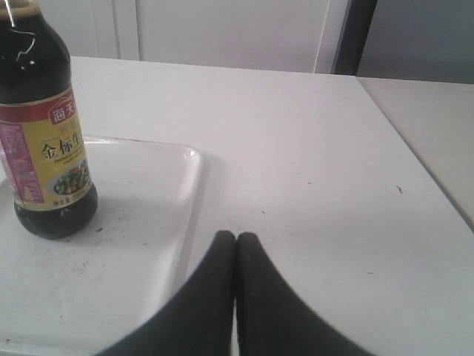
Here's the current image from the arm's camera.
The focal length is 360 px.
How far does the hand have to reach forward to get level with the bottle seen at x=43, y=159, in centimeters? The forward offset of the bottle seen at x=43, y=159 from the gripper's fingertips along the gripper's pointing direction is 15.9 centimeters.
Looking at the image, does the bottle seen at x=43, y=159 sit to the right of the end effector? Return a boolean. False
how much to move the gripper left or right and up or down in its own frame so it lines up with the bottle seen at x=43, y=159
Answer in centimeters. The alignment correction needed for the bottle seen at x=43, y=159 in the gripper's frame is 14.2 centimeters to the left and 2.2 centimeters down.
